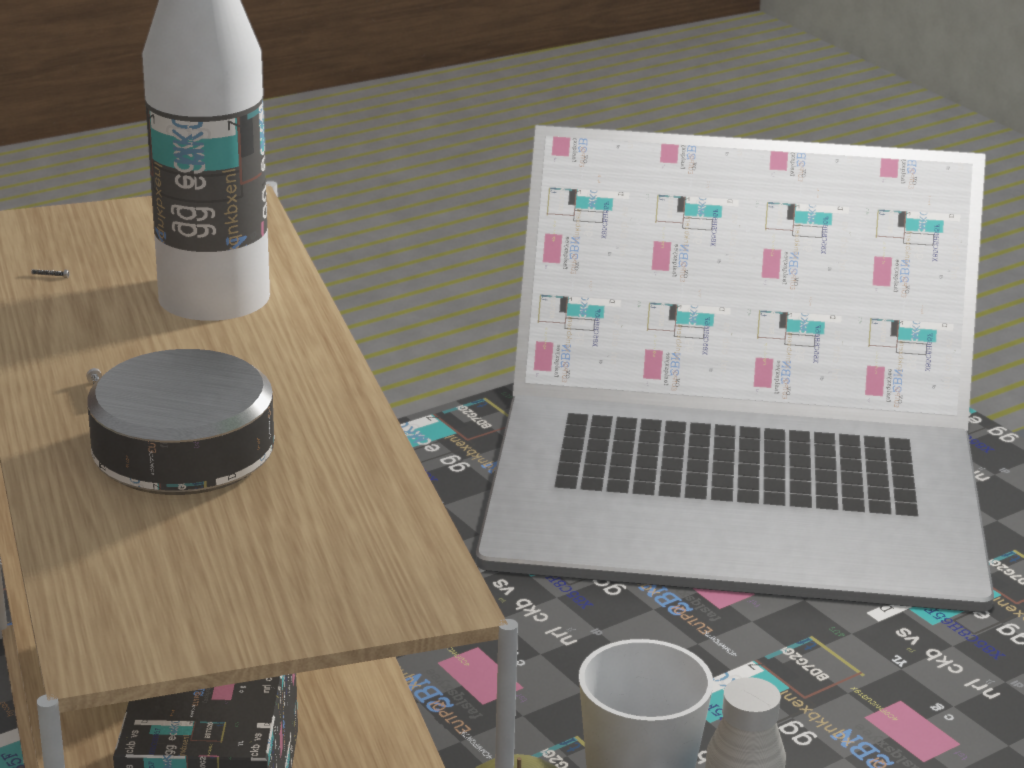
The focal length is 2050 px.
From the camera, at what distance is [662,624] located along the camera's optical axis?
137.0 cm

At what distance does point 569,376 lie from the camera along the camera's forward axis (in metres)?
1.618

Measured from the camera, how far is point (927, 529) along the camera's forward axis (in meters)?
1.460

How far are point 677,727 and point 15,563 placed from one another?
378 millimetres

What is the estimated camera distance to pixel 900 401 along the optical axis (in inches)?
62.79

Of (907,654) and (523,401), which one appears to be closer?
(907,654)

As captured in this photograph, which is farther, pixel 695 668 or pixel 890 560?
pixel 890 560

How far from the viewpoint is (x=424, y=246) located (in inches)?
159.95

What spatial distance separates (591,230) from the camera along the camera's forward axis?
5.344ft

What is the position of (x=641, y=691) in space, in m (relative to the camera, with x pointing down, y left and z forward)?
(0.178, -0.075, 1.185)

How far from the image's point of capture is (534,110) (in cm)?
473.5

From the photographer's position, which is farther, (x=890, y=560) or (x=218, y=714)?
(x=890, y=560)

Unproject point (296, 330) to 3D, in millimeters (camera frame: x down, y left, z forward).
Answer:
(-28, 114, 1080)

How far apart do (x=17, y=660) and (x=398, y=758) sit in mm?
401

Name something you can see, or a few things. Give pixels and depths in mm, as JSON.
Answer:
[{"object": "laptop", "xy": [745, 370], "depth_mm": 1607}]

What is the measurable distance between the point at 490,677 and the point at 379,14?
367.4 cm

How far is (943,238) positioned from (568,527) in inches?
15.70

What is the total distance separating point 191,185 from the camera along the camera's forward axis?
1051 mm
